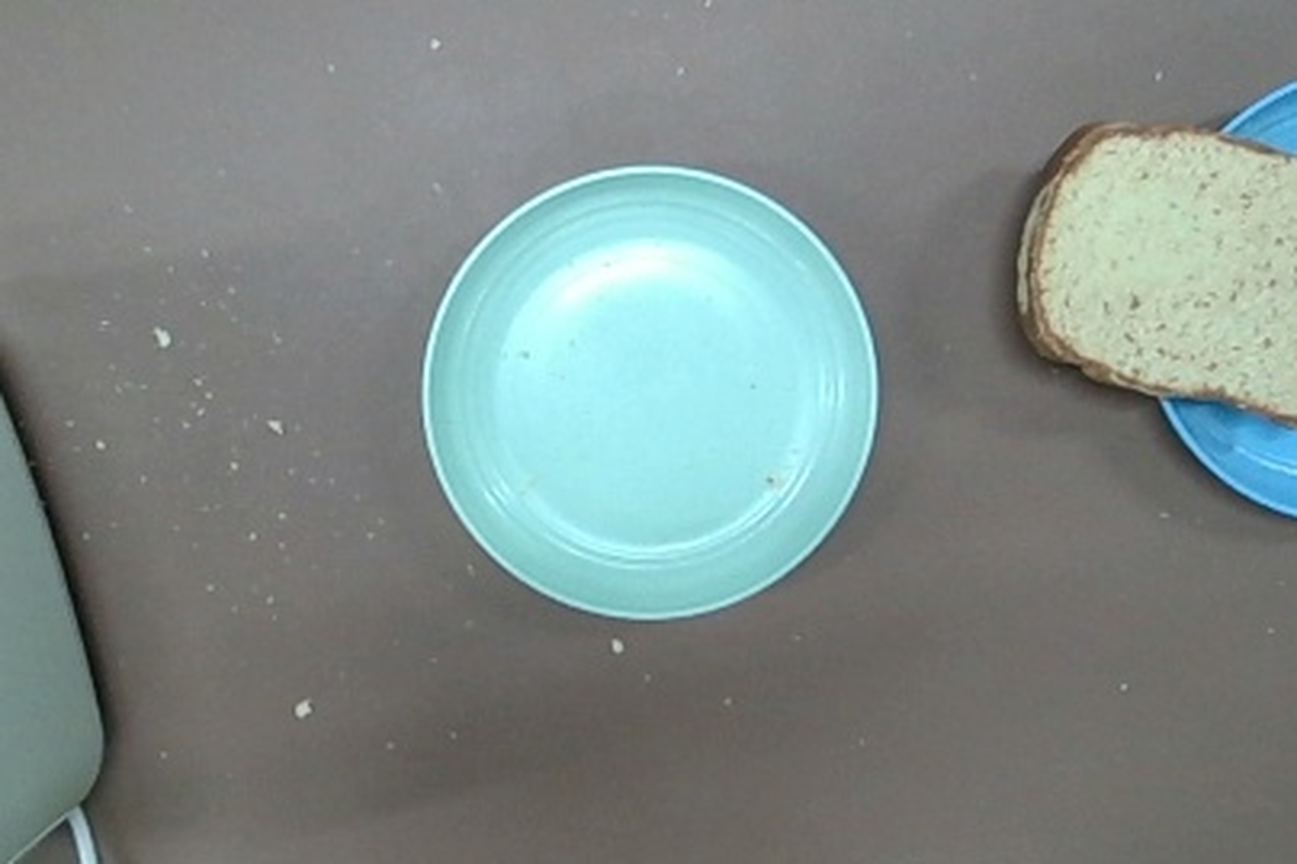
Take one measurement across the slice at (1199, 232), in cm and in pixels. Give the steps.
Physical size ≈ 10.6 cm
Edge pixels: (1162, 392), (1222, 136)
Size in pixels = √((1222 − 1162)² + (392 − 136)²) = 263 px
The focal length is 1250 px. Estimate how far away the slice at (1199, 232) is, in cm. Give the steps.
Depth = focal length × physical size / size in pixels = 1250 × 10.6 / 263 = 50.4 cm
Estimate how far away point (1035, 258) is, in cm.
49.8
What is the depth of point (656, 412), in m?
0.562
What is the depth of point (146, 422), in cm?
57.2
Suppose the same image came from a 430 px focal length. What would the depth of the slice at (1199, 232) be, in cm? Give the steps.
Depth = focal length × physical size / size in pixels = 430 × 10.6 / 263 = 17.3 cm
